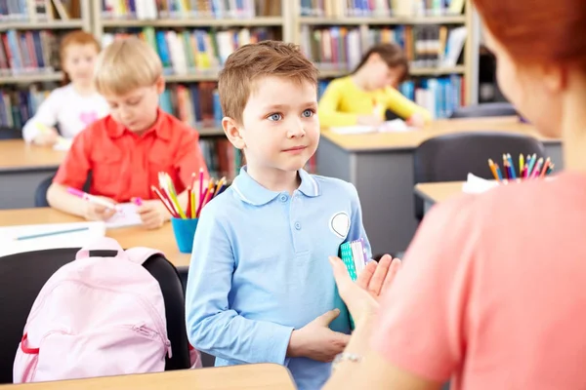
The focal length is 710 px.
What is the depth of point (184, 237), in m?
1.827
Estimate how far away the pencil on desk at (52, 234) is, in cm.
195.4
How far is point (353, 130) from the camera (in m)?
3.865
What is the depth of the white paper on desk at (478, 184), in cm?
222.3
